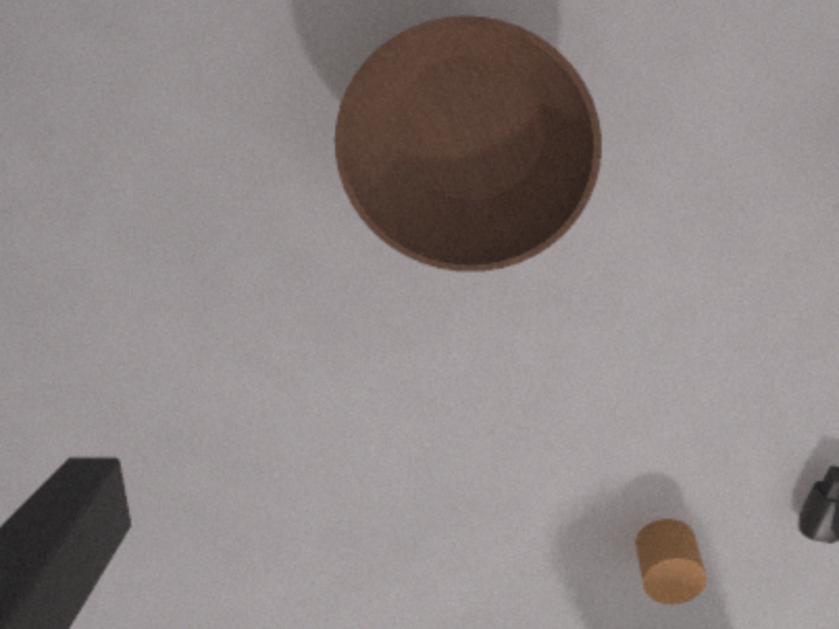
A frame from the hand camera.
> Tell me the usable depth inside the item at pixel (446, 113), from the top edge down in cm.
2.5
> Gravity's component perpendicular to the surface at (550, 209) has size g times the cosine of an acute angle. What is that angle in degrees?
61
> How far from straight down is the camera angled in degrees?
30
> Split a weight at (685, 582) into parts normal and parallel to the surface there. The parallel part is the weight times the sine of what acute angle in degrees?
0
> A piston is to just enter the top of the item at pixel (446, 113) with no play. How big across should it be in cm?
8.4
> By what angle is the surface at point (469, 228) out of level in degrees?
53
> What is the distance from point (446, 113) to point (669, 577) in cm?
23.2
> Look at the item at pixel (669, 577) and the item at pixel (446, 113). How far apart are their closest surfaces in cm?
16.7
